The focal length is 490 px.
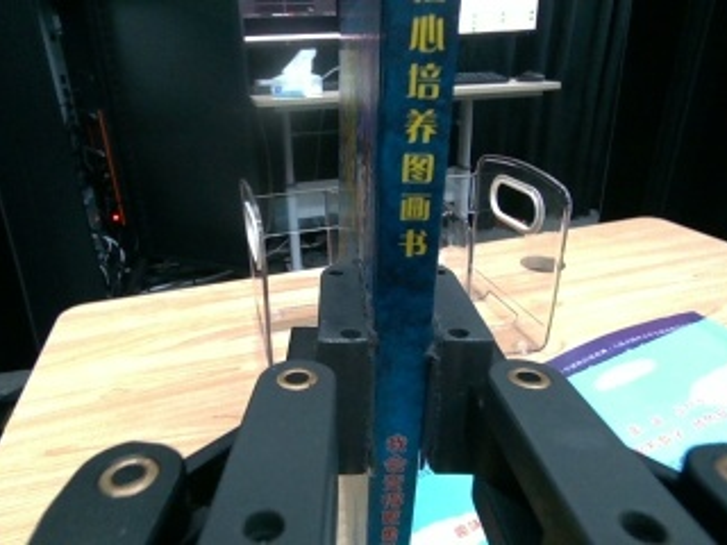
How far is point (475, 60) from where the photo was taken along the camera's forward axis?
215.1 centimetres

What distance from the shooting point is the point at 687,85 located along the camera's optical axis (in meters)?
1.365

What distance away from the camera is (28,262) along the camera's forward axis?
4.397ft

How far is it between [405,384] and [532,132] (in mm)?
2551

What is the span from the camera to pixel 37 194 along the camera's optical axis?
4.222ft

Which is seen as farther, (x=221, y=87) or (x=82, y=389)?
(x=221, y=87)

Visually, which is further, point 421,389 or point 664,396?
point 664,396

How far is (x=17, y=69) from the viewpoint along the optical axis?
117.0 cm

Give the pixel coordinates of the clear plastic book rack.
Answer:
[512, 244]

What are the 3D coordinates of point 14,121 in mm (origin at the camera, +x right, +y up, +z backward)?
(-891, 386, -1204)

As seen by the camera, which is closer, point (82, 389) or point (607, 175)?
point (82, 389)

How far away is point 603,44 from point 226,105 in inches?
71.24

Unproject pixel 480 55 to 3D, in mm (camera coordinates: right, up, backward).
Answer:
(501, 933, -2150)

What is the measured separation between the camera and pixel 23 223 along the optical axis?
129.8 cm

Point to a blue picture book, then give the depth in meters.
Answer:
(405, 273), 0.074 meters

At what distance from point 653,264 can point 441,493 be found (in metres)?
0.452

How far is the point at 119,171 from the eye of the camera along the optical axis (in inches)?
71.92

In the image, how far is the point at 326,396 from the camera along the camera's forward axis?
0.068 meters

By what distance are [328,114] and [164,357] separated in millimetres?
1686
